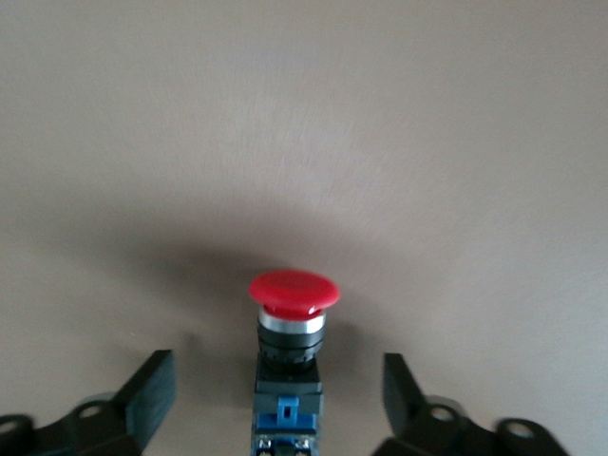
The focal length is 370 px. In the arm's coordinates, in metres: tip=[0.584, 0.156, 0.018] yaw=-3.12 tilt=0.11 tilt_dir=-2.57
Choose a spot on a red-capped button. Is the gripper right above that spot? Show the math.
Red-capped button: at (294, 292)
Spot straight below the gripper: (282, 363)
Gap right in the picture ≈ 0.007 m
Gap up in the picture ≈ 0.033 m
Picture right, in the arm's axes = (cos(yaw), sin(yaw)) = (cos(-3.12), sin(-3.12)) = (-1.000, -0.022)
Picture up, in the arm's axes = (-sin(yaw), cos(yaw)) = (0.022, -1.000)
Move = gap right * picture right + gap up * picture up = 0.007 * (-1.000, -0.022) + 0.033 * (0.022, -1.000) = (-0.006, -0.033) m
New position = tip + move = (0.584, 0.156) + (-0.006, -0.033) = (0.578, 0.123) m
Distance to move = sqrt((-0.006)^2 + (-0.033)^2) = 0.034 m
Lined up (within 0.02 m)? 0.034 >= 0.02, so no
